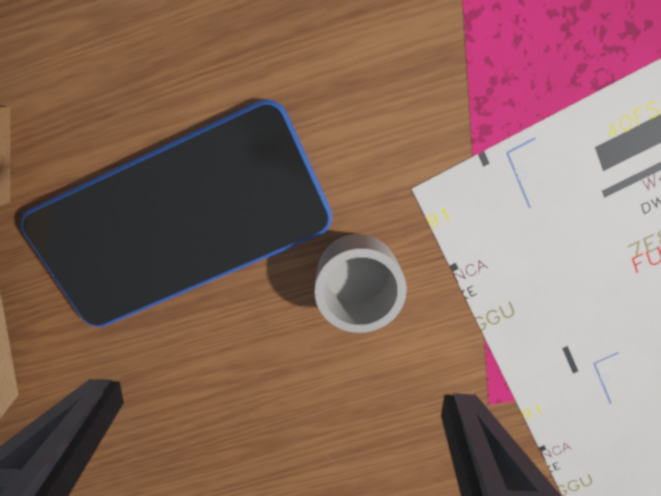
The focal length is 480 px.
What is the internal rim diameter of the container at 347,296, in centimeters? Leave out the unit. 4
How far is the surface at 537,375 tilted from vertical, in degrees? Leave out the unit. 90
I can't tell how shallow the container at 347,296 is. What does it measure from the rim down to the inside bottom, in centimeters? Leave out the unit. 3
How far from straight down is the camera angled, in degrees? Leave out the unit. 19
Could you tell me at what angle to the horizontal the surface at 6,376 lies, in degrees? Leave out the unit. 90
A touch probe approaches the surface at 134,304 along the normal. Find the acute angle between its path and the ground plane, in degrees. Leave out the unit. 89
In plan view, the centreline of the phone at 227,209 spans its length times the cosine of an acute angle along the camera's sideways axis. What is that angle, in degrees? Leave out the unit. 24
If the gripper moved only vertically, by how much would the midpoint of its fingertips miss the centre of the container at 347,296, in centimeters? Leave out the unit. 5
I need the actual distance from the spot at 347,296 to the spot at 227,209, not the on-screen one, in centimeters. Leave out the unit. 8
